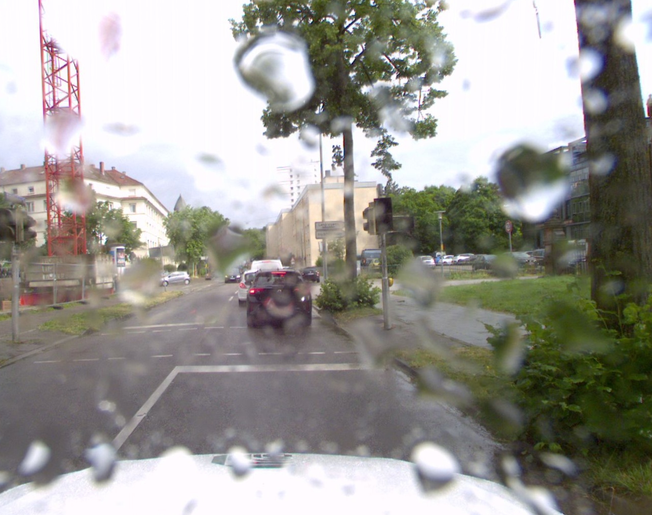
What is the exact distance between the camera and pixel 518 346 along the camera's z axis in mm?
4252

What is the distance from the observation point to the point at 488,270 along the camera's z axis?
44478 mm

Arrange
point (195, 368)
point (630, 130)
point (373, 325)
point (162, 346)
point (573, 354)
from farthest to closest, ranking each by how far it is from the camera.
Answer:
point (373, 325) > point (162, 346) > point (195, 368) > point (630, 130) > point (573, 354)

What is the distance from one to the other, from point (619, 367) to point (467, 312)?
936 cm

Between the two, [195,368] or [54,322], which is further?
[54,322]

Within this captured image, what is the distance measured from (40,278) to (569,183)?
246 ft

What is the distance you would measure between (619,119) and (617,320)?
5.17 ft

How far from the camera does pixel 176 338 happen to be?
11.0 meters

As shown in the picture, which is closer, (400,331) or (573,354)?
(573,354)

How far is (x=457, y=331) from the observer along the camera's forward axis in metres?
10.3

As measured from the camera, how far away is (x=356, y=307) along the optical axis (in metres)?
15.2

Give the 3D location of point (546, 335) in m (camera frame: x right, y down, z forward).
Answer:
(1.75, 0.64, 4.40)

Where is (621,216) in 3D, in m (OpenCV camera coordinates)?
(2.28, -0.31, 4.37)

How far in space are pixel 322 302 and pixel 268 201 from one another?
719 cm

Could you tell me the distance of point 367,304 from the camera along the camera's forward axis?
1522 centimetres

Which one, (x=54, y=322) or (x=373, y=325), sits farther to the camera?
(x=54, y=322)

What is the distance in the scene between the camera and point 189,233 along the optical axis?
67939mm

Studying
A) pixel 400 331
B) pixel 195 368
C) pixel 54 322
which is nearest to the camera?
pixel 195 368

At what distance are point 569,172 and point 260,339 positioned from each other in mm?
79577

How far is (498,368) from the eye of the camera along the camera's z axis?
16.0ft

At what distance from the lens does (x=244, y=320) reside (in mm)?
12720

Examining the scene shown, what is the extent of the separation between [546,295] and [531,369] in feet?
2.45

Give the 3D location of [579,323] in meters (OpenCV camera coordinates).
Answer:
(2.17, 0.58, 4.78)
